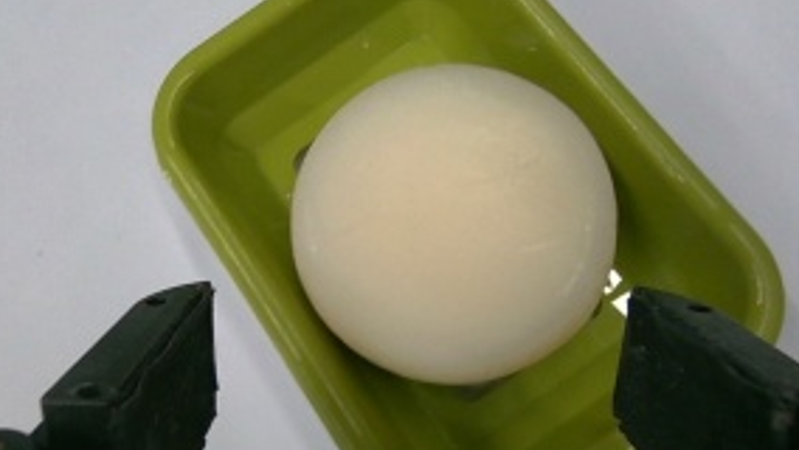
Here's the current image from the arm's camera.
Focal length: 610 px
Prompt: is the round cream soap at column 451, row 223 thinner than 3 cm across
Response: No

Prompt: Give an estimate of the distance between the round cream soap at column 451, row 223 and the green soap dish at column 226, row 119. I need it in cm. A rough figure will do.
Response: roughly 7 cm

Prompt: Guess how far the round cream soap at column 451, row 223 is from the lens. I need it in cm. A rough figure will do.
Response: Its depth is about 12 cm.

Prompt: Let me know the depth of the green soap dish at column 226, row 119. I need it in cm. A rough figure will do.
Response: The camera is 16 cm from the green soap dish at column 226, row 119.

